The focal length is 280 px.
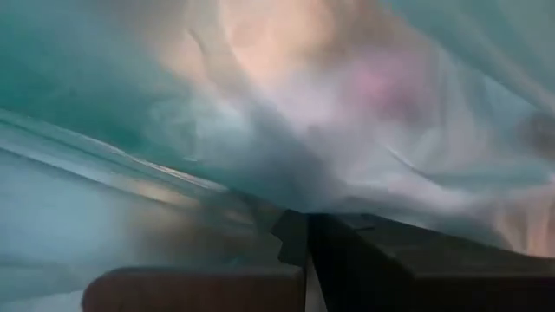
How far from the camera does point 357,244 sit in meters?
0.061

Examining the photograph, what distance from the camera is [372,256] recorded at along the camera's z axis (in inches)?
2.15

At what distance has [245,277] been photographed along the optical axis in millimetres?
36

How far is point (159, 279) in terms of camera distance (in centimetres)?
3.5

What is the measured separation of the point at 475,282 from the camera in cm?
3.5

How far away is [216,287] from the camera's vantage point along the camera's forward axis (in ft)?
0.119
